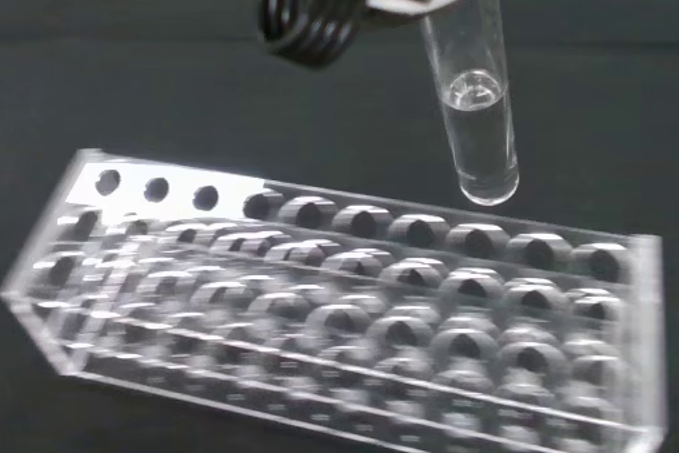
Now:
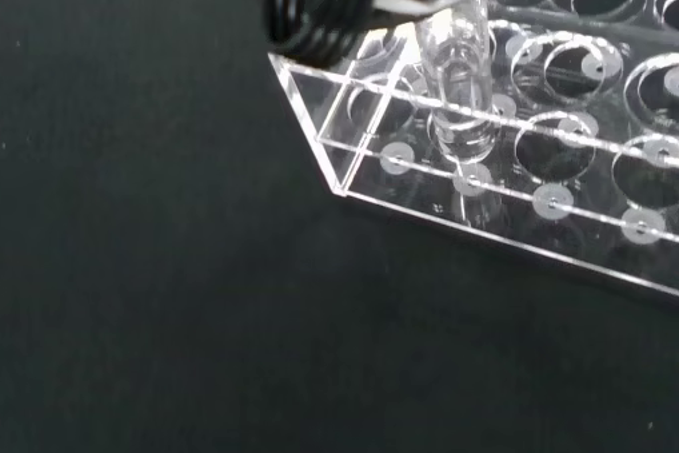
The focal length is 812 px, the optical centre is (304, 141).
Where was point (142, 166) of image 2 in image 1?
out of view
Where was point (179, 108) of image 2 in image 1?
out of view
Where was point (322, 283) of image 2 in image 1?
[48, 436]
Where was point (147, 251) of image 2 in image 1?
out of view
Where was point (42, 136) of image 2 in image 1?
out of view
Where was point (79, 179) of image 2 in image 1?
out of view
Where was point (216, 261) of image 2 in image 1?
out of view
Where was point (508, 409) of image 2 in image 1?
out of view
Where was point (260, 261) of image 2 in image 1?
[7, 425]
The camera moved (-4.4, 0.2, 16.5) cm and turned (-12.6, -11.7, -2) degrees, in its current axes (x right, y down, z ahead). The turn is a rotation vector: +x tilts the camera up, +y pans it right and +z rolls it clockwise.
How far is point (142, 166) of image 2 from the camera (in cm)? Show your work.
In image 1: out of view, so can't triangulate
Estimated depth ~ 28.2 cm
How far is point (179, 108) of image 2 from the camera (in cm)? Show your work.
In image 1: out of view, so can't triangulate
Estimated depth ~ 29.0 cm
